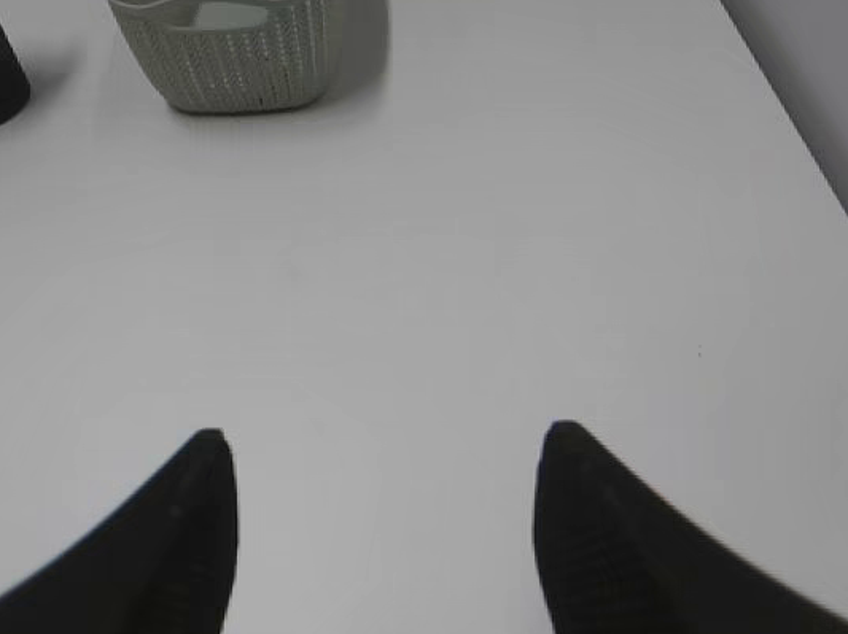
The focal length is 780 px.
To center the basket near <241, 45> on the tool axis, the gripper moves 8 cm to the left and 3 cm up.
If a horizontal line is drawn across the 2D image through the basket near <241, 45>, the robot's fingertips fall below it.
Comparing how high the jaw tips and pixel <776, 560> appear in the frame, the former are higher.
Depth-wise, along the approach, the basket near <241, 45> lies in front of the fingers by 42 cm.
